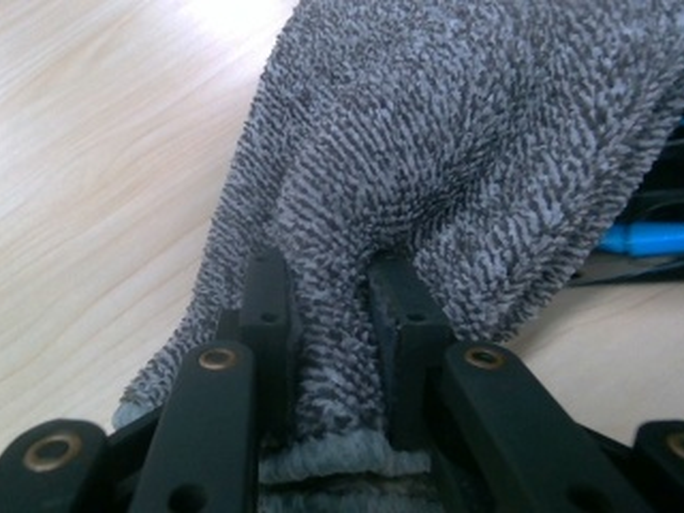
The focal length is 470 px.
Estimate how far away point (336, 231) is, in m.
0.096
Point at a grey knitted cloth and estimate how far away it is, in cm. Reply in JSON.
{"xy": [462, 122], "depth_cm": 9.7}
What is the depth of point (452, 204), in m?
0.103
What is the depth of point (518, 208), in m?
0.096
